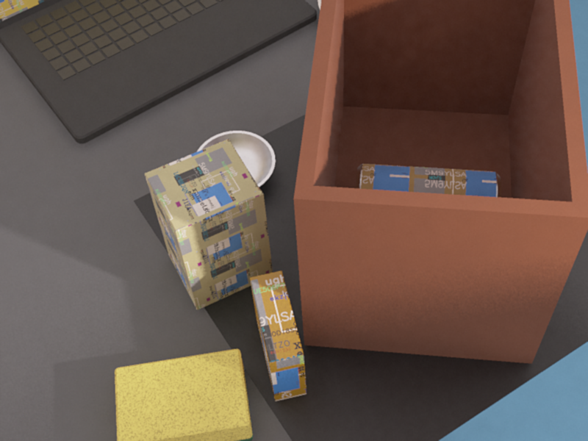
In the actual world, the sponge @ [184, 400] is how far from the box @ [212, 222]? (Unit: cm)
14.8cm
Roughly how far is the point at [153, 353] from the point at [497, 297] in the actual scene? (Unit: cm)
31.0cm
What is the distance between the camera and the sponge @ [184, 400]? (Unit: cm)
70.5cm
Can you measure the point at [197, 6] to the point at [576, 248]? (Unit: cm)
59.0cm
What's the depth to the box @ [212, 222]? (Unit: cm)
70.3cm
What's the depth to the point at [373, 72]? (Unit: cm)
88.2cm
How far off is the point at [576, 248] from whoever took this picture? (Unit: cm)
60.0cm
